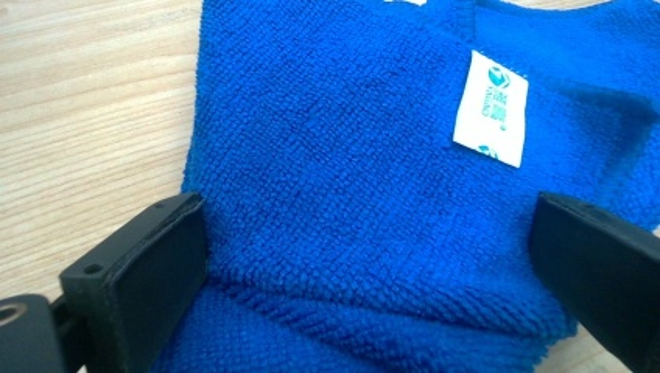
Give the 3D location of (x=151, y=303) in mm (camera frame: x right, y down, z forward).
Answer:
(-35, 23, 65)

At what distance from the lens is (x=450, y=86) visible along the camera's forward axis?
0.12 m

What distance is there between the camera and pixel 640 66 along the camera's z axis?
0.420 ft

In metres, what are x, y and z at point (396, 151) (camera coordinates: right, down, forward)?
(0.020, -0.011, 0.102)

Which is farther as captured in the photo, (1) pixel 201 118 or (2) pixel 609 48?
(2) pixel 609 48

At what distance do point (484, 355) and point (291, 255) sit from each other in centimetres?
5.1

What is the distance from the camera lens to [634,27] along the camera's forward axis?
0.465ft

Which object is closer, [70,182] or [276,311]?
[276,311]

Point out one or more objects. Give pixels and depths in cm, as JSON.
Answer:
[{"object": "white label", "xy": [491, 109], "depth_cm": 11.3}, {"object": "blue cloth", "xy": [366, 202], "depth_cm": 9.5}]

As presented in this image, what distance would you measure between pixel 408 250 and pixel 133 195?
9.5 cm

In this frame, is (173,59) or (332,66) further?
(173,59)

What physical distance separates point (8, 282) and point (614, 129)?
0.20m

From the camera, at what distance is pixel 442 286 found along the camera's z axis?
0.08 meters

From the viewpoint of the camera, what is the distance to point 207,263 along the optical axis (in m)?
0.09

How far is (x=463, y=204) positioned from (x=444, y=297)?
28 mm

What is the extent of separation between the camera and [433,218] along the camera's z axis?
9.4 cm

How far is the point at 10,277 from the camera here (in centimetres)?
10.5

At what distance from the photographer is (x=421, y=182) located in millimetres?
98
